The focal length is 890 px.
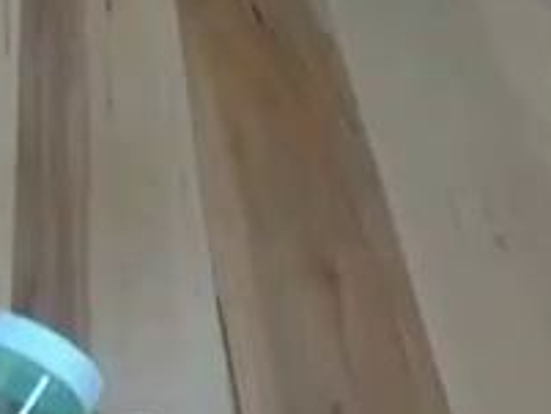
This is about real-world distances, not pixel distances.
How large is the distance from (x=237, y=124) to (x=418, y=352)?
79 millimetres

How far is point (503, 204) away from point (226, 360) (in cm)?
8.0

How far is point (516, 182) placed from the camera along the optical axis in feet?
0.725

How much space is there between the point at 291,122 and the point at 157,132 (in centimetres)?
3.4

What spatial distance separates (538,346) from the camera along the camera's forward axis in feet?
0.619

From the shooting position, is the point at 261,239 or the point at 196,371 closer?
the point at 196,371

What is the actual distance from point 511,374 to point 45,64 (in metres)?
0.147

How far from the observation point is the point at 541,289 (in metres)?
0.199

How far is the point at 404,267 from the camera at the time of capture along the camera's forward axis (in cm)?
20.2

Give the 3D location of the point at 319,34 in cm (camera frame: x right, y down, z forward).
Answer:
(1.3, -4.8, 25.8)

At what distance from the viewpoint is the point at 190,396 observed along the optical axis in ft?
0.586

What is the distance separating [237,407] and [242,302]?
2.6 centimetres

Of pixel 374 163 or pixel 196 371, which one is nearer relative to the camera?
pixel 196 371

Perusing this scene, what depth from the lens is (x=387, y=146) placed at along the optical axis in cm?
22.8

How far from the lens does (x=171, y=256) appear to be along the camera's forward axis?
20.3cm

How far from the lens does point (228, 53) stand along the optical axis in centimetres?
25.1

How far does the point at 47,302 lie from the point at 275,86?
0.287 ft

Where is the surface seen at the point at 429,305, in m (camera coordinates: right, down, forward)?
(0.034, 0.022, 0.195)

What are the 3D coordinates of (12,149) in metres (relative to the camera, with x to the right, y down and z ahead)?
(-0.065, -0.014, 0.224)

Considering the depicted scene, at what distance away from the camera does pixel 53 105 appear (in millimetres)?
235

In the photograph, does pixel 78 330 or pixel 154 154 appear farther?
pixel 154 154
